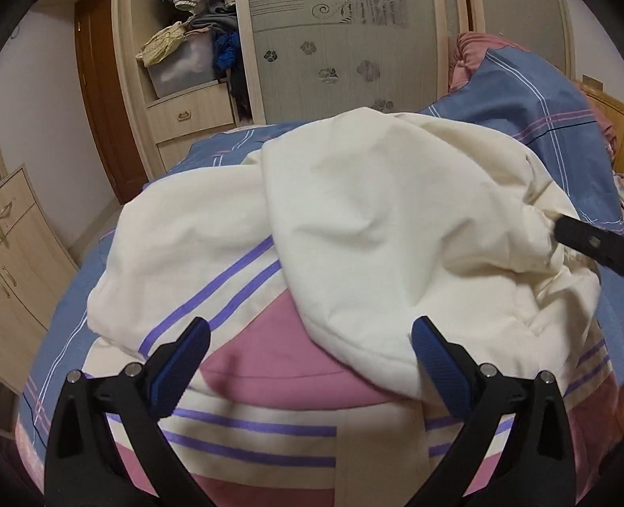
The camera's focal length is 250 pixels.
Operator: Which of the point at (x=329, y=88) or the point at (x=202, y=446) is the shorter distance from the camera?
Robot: point at (x=202, y=446)
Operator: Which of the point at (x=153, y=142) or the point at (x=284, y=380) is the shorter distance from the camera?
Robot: point at (x=284, y=380)
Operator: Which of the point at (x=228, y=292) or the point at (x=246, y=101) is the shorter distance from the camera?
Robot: point at (x=228, y=292)
